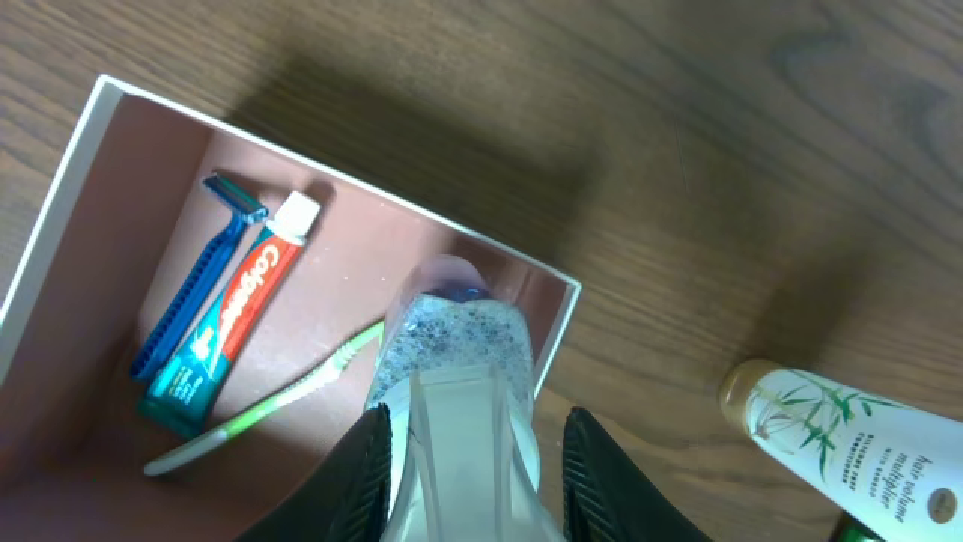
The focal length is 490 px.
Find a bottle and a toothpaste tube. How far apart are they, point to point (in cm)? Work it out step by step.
Bottle: pixel (870, 449), depth ~ 20.3 cm
Toothpaste tube: pixel (182, 393), depth ~ 25.5 cm
Offset across the image ~ 32.0 cm
Depth offset = 25.5 - 20.3 = 5.2 cm
Total distance = sqrt(offset across the image**2 + depth offset**2) = sqrt(32.0**2 + 5.2**2) = 32.4 cm
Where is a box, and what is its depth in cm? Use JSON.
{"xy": [128, 220], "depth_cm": 21.3}
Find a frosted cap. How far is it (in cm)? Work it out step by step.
Pixel: (295, 216)
Edge pixels: (286, 231), (308, 197)
Apparent span = sqrt((308 - 286)**2 + (231 - 197)**2) = 40 px
Actual span ~ 2.1 cm
Distance = focal length * actual span / apparent span = 490 * 2.1 / 40 = 25.7 cm
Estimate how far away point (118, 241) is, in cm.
21.2
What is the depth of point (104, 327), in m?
0.23
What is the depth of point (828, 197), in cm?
29.8
